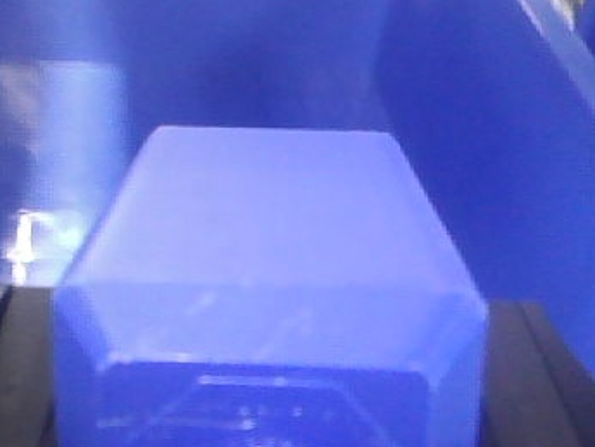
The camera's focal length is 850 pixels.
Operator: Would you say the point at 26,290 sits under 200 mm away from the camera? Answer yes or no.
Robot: Yes.
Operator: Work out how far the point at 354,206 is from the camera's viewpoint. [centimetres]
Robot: 10.2
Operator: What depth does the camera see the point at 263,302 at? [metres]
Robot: 0.084
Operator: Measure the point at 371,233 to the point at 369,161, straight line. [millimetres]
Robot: 20
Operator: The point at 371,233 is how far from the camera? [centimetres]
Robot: 9.6
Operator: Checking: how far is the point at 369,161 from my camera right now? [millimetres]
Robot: 114
